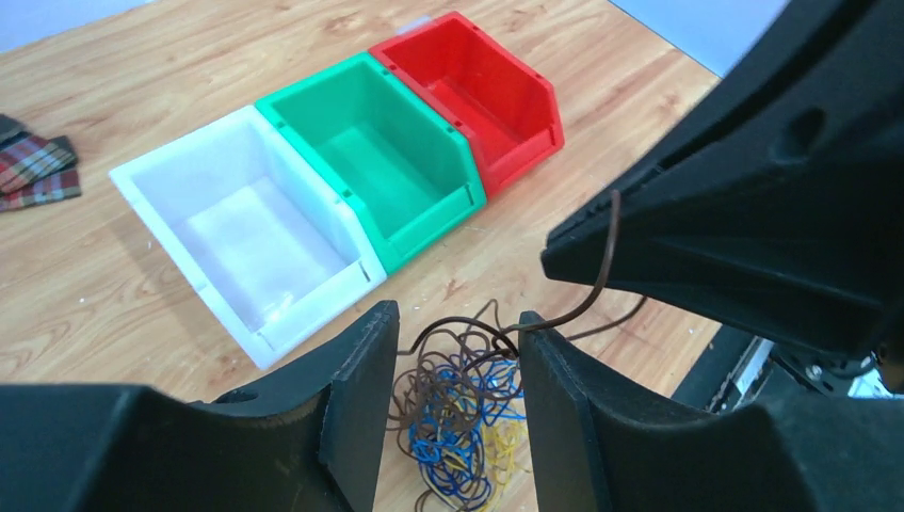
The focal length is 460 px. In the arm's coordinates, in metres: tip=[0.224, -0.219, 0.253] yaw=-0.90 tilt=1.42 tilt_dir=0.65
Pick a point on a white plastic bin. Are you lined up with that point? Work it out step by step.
White plastic bin: pixel (255, 228)
Going straight down, the gripper lands at: (422, 440)
Error right in the picture ≈ -0.162 m
Error up in the picture ≈ 0.176 m
Picture right, in the arm's axes = (cos(yaw), sin(yaw)) = (cos(-0.90), sin(-0.90)) = (0.622, -0.783)
Picture up, in the arm's axes = (-sin(yaw), cos(yaw)) = (0.783, 0.622)
Move = error right * picture right + error up * picture up = -0.162 * (0.622, -0.783) + 0.176 * (0.783, 0.622) = (0.037, 0.236) m
Goal = tip + move = (0.224, -0.219) + (0.037, 0.236) = (0.261, 0.017) m
Length of the move = sqrt(0.037^2 + 0.236^2) = 0.239 m
Lined up (within 0.02 m)? 0.239 >= 0.02, so no
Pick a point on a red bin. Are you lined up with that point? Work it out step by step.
Red bin: pixel (479, 85)
Going straight down, the gripper lands at: (422, 440)
Error right in the picture ≈ 0.040 m
Error up in the picture ≈ 0.373 m
Picture right, in the arm's axes = (cos(yaw), sin(yaw)) = (cos(-0.90), sin(-0.90)) = (0.622, -0.783)
Picture up, in the arm's axes = (-sin(yaw), cos(yaw)) = (0.783, 0.622)
Move = error right * picture right + error up * picture up = 0.040 * (0.622, -0.783) + 0.373 * (0.783, 0.622) = (0.317, 0.201) m
Goal = tip + move = (0.224, -0.219) + (0.317, 0.201) = (0.541, -0.018) m
Length of the move = sqrt(0.317^2 + 0.201^2) = 0.375 m
Lined up (within 0.02 m)? 0.375 >= 0.02, so no
